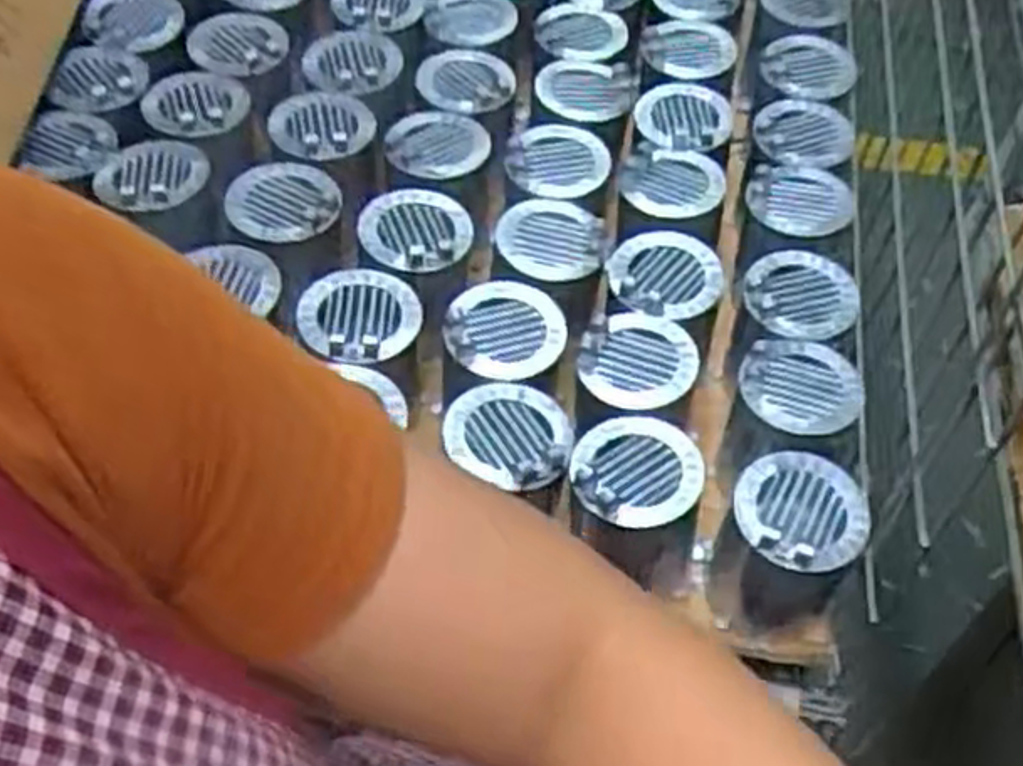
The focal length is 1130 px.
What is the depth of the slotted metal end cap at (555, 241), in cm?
89.4
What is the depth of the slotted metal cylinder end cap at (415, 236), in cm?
87.9
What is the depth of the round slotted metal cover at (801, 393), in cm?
81.8
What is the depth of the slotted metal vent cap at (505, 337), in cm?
81.6
